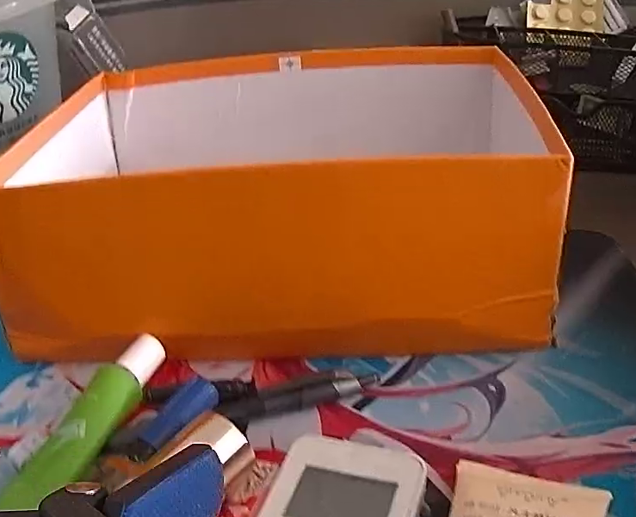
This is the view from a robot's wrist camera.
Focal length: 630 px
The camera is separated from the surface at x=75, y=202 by 26.8 cm.
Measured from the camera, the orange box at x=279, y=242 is 26.8 cm away.
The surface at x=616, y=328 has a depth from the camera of 30.6 cm.
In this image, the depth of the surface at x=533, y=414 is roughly 26.4 cm.
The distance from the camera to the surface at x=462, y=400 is 27.8 cm.
